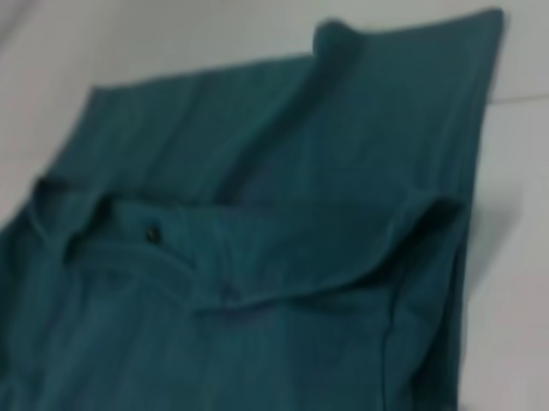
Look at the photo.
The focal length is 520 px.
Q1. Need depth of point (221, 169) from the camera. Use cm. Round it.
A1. 46 cm

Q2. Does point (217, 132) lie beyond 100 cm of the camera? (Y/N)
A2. N

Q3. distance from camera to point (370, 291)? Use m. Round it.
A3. 0.33 m

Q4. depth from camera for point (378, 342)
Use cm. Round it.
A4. 31 cm

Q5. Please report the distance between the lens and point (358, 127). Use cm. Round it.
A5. 43 cm

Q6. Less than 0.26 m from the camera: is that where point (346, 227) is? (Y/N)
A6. N

